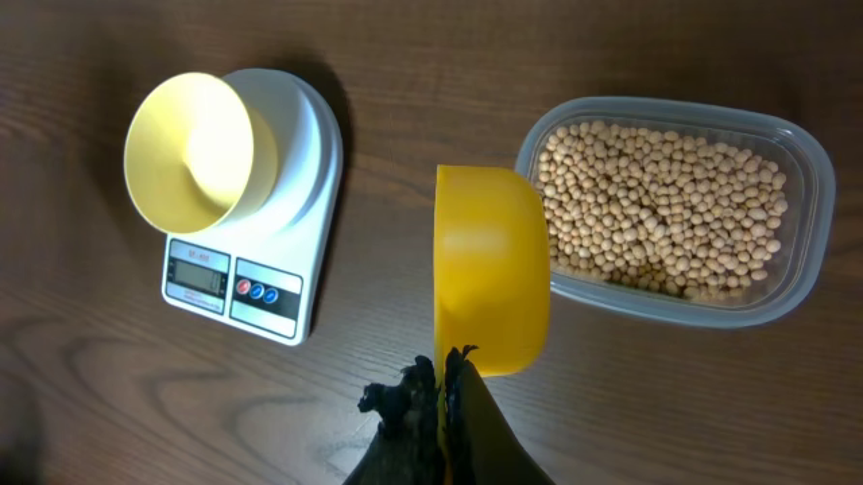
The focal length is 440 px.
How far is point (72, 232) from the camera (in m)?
0.453
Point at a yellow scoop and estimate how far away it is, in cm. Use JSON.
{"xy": [492, 274], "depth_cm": 10.8}
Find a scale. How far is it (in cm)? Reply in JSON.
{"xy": [240, 271], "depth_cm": 37.2}
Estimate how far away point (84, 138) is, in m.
0.453
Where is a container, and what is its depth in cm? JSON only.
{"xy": [777, 140], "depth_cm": 23.1}
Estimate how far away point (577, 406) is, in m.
0.316
